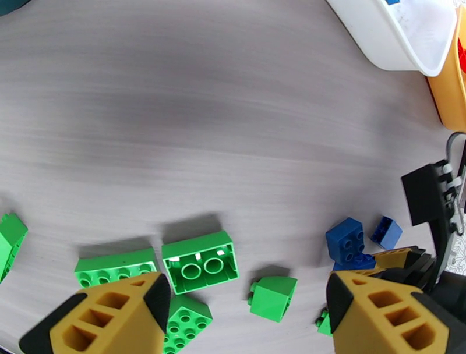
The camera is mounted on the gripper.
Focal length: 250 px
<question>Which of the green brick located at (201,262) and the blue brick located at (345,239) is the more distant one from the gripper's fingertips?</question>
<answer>the blue brick</answer>
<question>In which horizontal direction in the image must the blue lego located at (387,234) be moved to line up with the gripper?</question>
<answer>left</answer>
